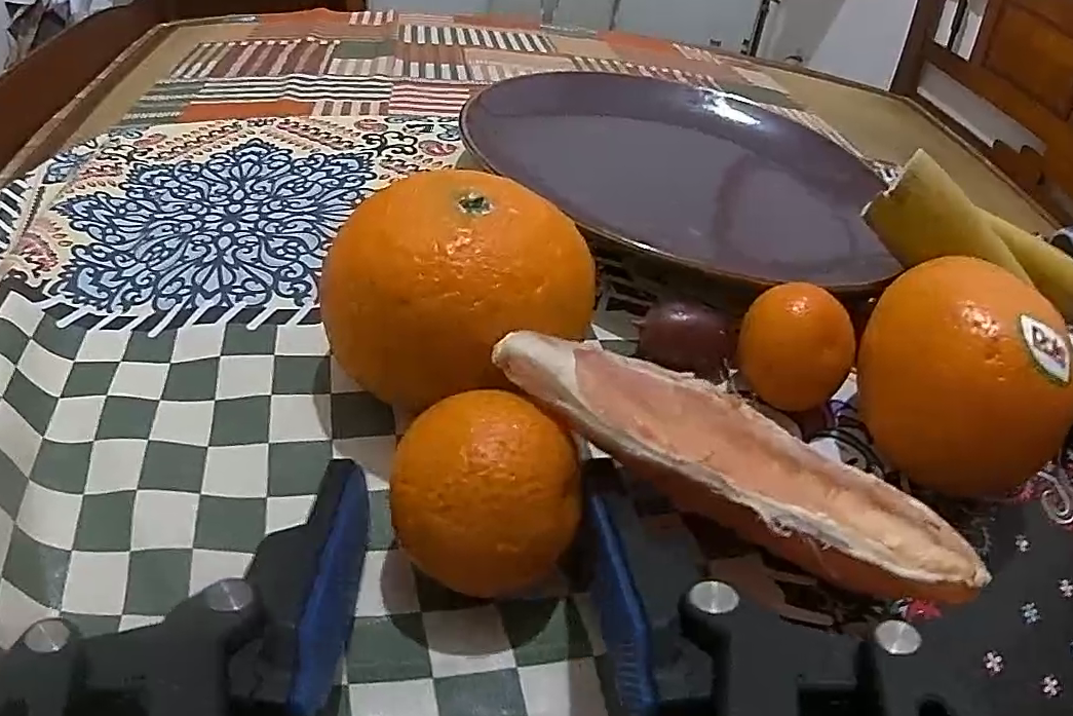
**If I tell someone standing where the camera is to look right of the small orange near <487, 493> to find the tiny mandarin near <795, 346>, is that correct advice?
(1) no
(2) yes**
(2)

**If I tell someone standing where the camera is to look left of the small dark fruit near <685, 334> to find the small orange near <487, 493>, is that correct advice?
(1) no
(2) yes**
(2)

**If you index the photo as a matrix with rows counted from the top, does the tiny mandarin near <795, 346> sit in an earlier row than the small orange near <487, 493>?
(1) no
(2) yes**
(2)

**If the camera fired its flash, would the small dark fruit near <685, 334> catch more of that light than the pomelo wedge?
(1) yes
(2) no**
(2)

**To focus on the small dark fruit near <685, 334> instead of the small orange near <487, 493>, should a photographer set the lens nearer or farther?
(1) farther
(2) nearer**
(1)

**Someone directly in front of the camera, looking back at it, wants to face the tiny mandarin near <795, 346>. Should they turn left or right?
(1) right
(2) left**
(2)

